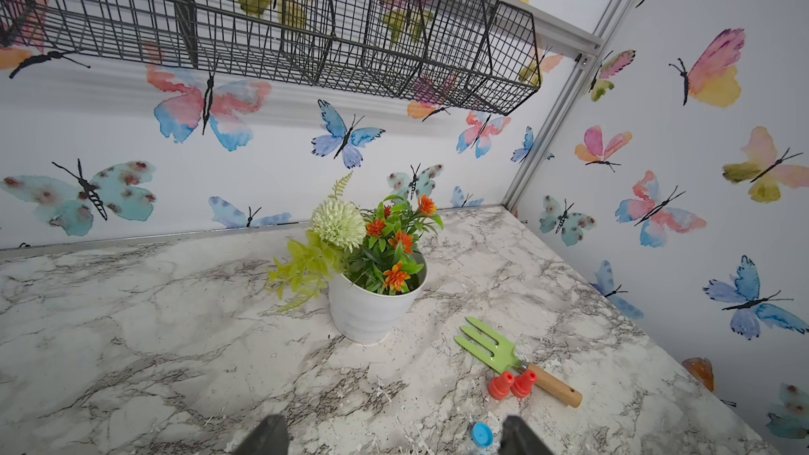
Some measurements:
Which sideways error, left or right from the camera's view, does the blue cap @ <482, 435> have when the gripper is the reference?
right
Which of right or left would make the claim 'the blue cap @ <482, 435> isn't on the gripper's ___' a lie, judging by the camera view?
right
